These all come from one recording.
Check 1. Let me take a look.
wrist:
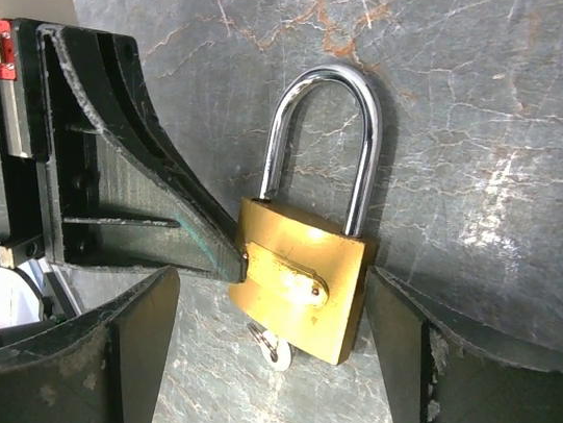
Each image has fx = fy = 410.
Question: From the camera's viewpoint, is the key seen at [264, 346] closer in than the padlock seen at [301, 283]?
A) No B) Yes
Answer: A)

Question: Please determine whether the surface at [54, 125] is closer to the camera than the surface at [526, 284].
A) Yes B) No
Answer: B)

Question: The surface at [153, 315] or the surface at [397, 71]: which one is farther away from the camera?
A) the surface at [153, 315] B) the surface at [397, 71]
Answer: B)

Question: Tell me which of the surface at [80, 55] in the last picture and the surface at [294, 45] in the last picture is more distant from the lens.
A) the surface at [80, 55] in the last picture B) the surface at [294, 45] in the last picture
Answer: B)

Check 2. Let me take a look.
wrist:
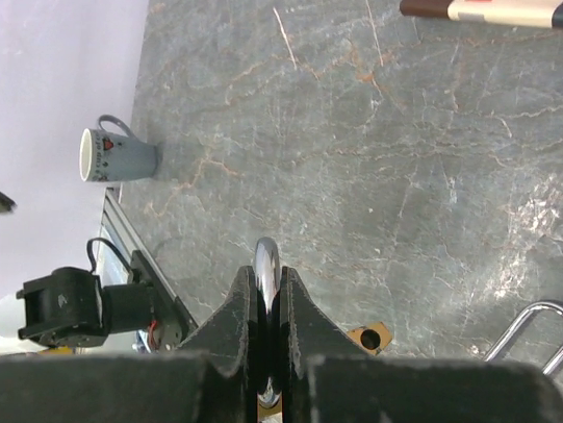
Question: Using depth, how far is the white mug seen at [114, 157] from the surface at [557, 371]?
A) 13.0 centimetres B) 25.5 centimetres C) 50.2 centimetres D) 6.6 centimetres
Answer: C)

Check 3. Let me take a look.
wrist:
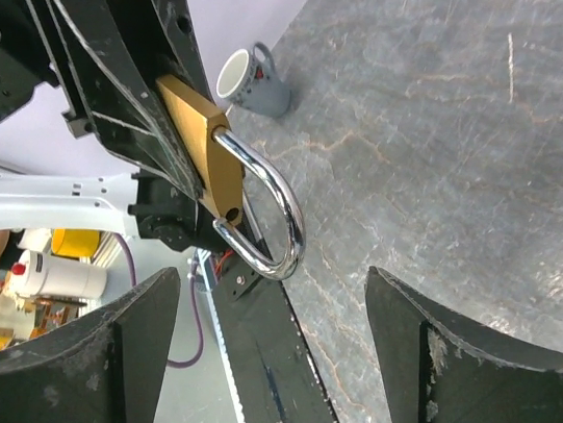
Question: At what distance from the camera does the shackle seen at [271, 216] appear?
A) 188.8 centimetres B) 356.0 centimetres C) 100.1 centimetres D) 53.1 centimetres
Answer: D)

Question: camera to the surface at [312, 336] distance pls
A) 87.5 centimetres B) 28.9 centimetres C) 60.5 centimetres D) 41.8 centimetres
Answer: D)

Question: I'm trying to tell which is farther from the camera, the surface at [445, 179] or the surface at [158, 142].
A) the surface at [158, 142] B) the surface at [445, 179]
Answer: B)

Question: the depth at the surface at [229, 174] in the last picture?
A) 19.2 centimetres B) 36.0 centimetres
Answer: A)

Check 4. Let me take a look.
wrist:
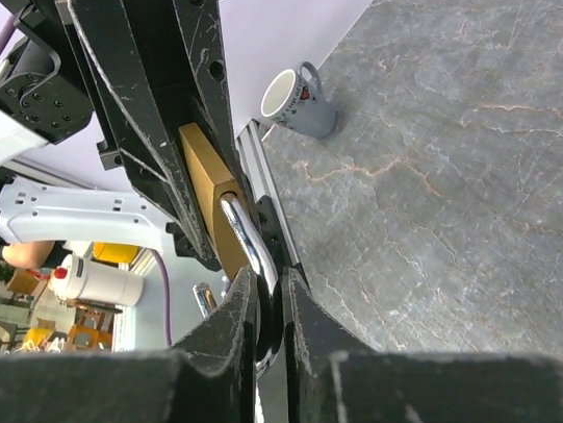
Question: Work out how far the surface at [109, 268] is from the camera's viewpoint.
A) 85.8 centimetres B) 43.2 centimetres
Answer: A)

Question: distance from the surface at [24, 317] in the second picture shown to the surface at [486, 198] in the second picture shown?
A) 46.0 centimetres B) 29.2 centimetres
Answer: A)

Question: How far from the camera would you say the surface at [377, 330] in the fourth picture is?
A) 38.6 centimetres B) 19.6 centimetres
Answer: A)

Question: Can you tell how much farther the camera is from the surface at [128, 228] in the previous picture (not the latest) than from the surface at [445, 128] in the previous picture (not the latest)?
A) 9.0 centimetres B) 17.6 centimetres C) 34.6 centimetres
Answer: A)

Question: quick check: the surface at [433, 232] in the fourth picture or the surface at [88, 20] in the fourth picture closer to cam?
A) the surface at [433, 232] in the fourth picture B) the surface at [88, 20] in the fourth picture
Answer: B)

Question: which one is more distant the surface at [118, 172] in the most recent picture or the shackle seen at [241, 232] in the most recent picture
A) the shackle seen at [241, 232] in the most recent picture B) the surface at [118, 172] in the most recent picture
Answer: B)

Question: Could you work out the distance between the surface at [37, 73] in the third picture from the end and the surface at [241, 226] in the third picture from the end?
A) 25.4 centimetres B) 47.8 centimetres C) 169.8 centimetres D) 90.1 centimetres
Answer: B)

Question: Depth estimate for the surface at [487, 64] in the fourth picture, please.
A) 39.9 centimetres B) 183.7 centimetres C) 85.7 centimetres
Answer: A)

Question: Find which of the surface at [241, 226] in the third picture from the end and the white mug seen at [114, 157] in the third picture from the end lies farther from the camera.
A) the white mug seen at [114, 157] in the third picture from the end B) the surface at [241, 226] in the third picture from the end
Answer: A)

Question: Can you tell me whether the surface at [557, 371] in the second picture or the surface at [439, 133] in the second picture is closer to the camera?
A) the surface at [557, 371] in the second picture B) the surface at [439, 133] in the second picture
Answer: A)

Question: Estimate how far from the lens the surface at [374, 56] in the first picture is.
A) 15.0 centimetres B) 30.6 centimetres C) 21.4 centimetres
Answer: A)

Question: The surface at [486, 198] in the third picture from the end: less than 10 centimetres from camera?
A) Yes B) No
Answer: B)

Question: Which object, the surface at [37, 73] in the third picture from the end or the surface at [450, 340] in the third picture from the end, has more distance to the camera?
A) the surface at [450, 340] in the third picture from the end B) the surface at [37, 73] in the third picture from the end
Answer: B)

